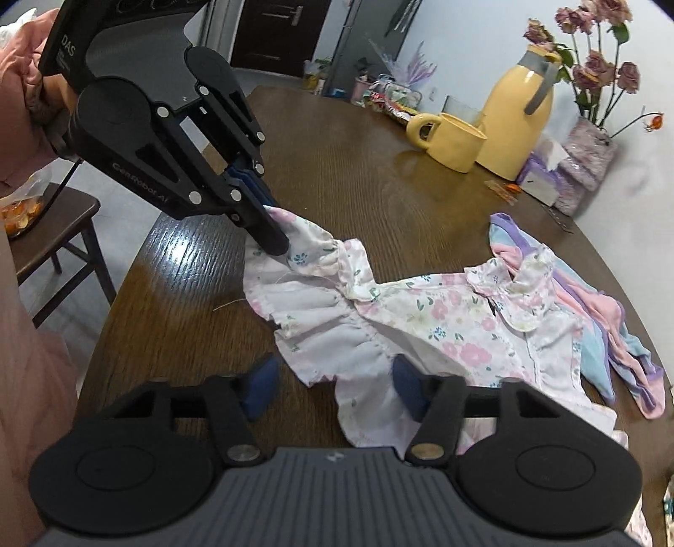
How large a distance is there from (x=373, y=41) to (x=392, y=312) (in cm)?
289.9

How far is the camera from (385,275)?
9.74 inches

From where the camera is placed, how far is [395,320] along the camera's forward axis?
19.8 centimetres

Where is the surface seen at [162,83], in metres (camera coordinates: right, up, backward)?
(-0.096, 0.111, -0.127)

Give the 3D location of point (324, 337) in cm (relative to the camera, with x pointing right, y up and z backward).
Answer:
(-0.7, -2.8, -16.7)

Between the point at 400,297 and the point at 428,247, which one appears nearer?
the point at 400,297

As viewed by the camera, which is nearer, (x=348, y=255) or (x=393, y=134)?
(x=348, y=255)

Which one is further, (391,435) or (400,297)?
(400,297)

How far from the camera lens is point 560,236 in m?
0.484

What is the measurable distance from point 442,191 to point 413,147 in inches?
6.08

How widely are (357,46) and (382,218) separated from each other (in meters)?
2.740

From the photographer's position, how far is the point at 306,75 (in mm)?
3186

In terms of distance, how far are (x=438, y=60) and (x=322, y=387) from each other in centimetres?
208.4

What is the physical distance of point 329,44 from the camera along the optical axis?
124.19 inches

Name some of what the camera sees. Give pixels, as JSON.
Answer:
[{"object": "wooden stool", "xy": [42, 236]}]

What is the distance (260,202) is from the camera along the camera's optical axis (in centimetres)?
17.9

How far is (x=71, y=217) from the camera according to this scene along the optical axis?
0.537 m

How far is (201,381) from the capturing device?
14.9 centimetres
